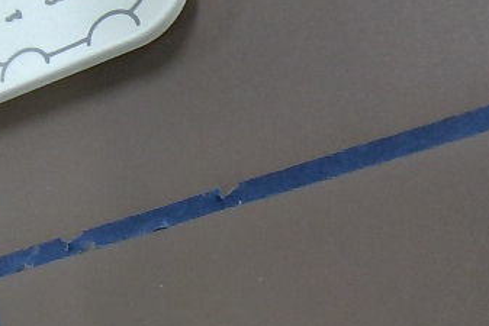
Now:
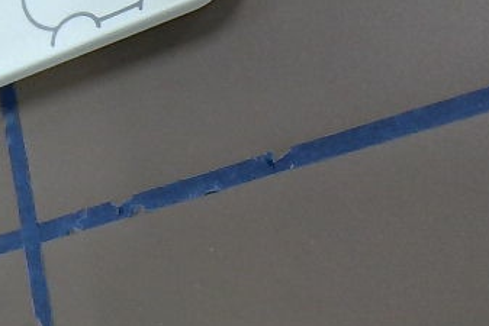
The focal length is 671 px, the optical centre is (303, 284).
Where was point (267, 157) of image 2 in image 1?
[215, 193]
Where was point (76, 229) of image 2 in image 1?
[27, 266]
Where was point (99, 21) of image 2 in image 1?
[48, 56]
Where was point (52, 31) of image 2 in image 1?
[2, 66]
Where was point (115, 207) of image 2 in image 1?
[65, 244]
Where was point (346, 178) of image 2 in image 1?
[292, 215]
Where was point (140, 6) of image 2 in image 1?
[88, 42]
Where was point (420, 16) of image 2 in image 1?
[363, 53]
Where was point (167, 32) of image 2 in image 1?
[115, 68]
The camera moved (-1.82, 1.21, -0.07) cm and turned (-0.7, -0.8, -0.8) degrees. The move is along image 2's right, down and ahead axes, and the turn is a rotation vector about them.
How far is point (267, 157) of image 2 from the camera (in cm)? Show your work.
In image 1: (215, 193)
Lens distortion: small
Without the rotation = (215, 193) rotated by (0.7, 0.8, 0.8) degrees = (226, 184)
Parallax in x = 226 - 267 = -41 px
Pixels from centre = 226 - 303 = -77 px
Depth = (focal length * move right - pixels from centre * move ahead) / parallax = (671 * (-1.82) - (-77) * (-0.07)) / (-41) = (-1221.22 - 5.39) / (-41) = -1226.61 / (-41) = 29.9 cm
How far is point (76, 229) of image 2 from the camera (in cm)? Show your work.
In image 1: (27, 266)
Lens distortion: small
Without the rotation = (27, 266) rotated by (0.7, 0.8, 0.8) degrees = (38, 254)
Parallax in x = 38 - 76 = -38 px
Pixels from centre = 38 - 303 = -265 px
Depth = (focal length * move right - pixels from centre * move ahead) / parallax = (671 * (-1.82) - (-265) * (-0.07)) / (-38) = (-1221.22 - 18.55) / (-38) = -1239.77 / (-38) = 32.6 cm
